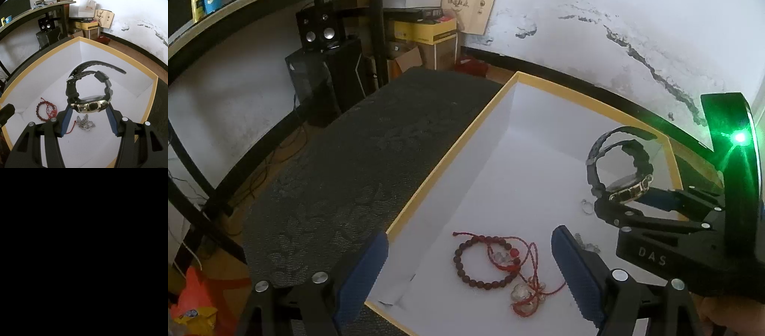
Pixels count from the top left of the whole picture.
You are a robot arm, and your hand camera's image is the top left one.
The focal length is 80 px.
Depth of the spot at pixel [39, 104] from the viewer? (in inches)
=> 8.1 inches
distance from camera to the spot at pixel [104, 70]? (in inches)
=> 9.0 inches
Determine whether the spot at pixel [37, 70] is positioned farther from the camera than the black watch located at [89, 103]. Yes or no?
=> yes
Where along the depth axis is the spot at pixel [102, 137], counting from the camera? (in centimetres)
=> 15.3 centimetres
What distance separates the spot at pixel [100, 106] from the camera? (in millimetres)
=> 86 millimetres
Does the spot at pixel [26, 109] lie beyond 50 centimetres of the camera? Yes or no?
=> no
